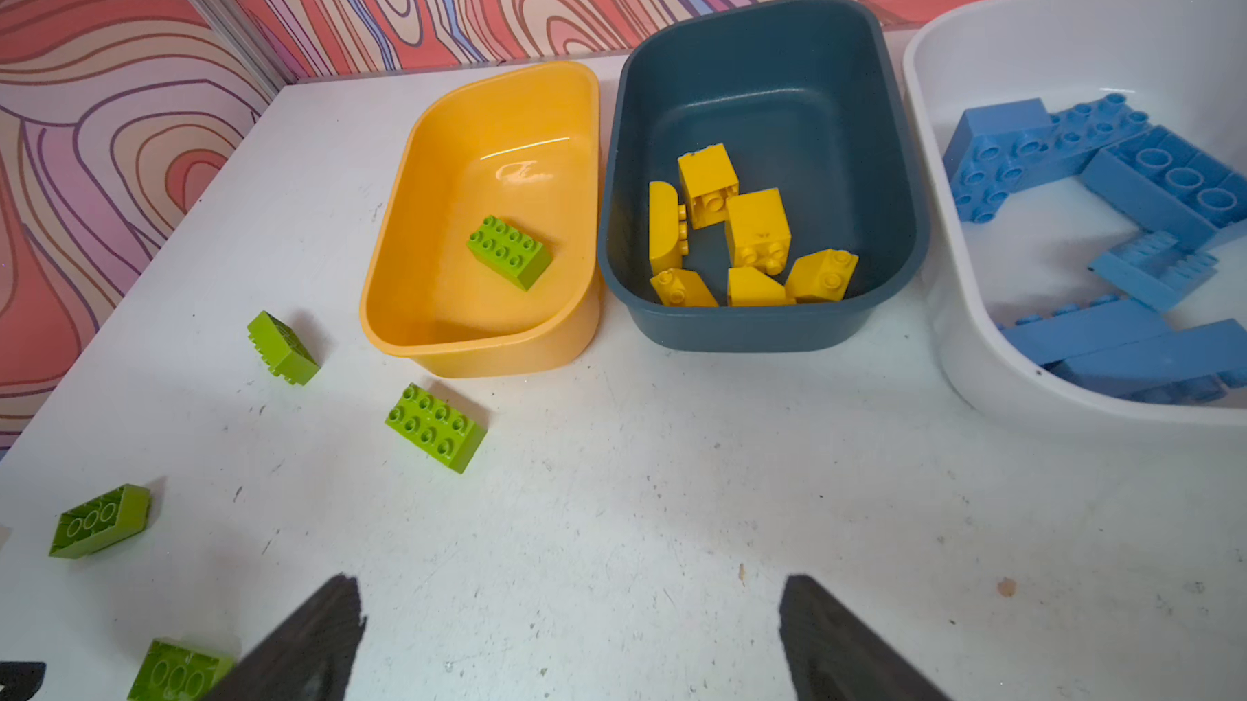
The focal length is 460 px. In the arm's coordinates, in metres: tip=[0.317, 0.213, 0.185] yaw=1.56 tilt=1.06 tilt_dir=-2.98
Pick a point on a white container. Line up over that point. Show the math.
White container: at (1100, 26)
Spot straight below the gripper: (658, 630)
Offset right in the image ≈ 0.295 m
Offset up in the image ≈ 0.275 m
Image right, in the arm's axes = (cos(yaw), sin(yaw)) = (cos(1.56), sin(1.56)) = (0.011, 1.000)
Image up, in the arm's axes = (-sin(yaw), cos(yaw)) = (-1.000, 0.011)
Move = offset right × image right + offset up × image up = 0.295 × (0.011, 1.000) + 0.275 × (-1.000, 0.011) = (-0.272, 0.298) m
Goal = tip + move = (0.317, 0.213) + (-0.272, 0.298) = (0.045, 0.511) m
Distance to move = √((-0.272)² + 0.298²) = 0.403 m
Lined up to begin with (within 0.02 m)? 0.403 ≥ 0.02, so no
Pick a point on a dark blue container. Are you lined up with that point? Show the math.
Dark blue container: at (770, 77)
Spot straight below the gripper: (658, 630)
Offset right in the image ≈ 0.134 m
Offset up in the image ≈ 0.347 m
Image right, in the arm's axes = (cos(yaw), sin(yaw)) = (cos(1.56), sin(1.56)) = (0.011, 1.000)
Image up, in the arm's axes = (-sin(yaw), cos(yaw)) = (-1.000, 0.011)
Move = offset right × image right + offset up × image up = 0.134 × (0.011, 1.000) + 0.347 × (-1.000, 0.011) = (-0.346, 0.138) m
Goal = tip + move = (0.317, 0.213) + (-0.346, 0.138) = (-0.029, 0.351) m
Distance to move = √((-0.346)² + 0.138²) = 0.373 m
Lined up (within 0.02 m)? 0.373 ≥ 0.02, so no
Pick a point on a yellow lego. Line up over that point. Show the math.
Yellow lego: at (706, 169)
Spot straight below the gripper: (658, 630)
Offset right in the image ≈ 0.069 m
Offset up in the image ≈ 0.254 m
Image right, in the arm's axes = (cos(yaw), sin(yaw)) = (cos(1.56), sin(1.56)) = (0.011, 1.000)
Image up, in the arm's axes = (-sin(yaw), cos(yaw)) = (-1.000, 0.011)
Move = offset right × image right + offset up × image up = 0.069 × (0.011, 1.000) + 0.254 × (-1.000, 0.011) = (-0.253, 0.072) m
Goal = tip + move = (0.317, 0.213) + (-0.253, 0.072) = (0.064, 0.285) m
Distance to move = √((-0.253)² + 0.072²) = 0.263 m
Lined up to begin with (within 0.02 m)? 0.263 ≥ 0.02, so no
